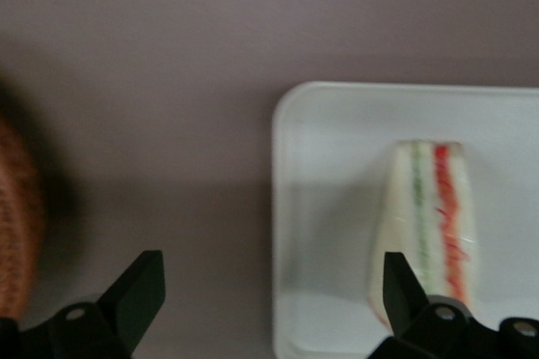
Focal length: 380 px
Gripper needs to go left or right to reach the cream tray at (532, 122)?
Hmm, right.
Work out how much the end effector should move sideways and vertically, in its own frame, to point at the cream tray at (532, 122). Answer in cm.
Move 18.7 cm to the right and 4.2 cm up.
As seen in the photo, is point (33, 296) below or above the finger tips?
Point (33, 296) appears below the finger tips in the photo.
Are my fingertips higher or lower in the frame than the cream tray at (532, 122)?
The fingertips are lower in the frame.
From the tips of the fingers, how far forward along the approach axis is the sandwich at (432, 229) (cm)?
The sandwich at (432, 229) is 8.8 cm ahead.
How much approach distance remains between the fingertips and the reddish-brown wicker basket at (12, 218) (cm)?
Roughly 9.2 cm ahead of the tips.
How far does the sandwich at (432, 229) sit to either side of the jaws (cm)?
Close to 10.0 cm to the right.
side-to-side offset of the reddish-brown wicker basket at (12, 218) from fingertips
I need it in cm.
It's 18.9 cm to the left.
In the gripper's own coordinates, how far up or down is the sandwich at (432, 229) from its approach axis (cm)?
In the gripper's own frame, the vertical correction needed to align with the sandwich at (432, 229) is 2.6 cm down.
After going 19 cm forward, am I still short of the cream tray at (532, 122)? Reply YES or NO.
NO
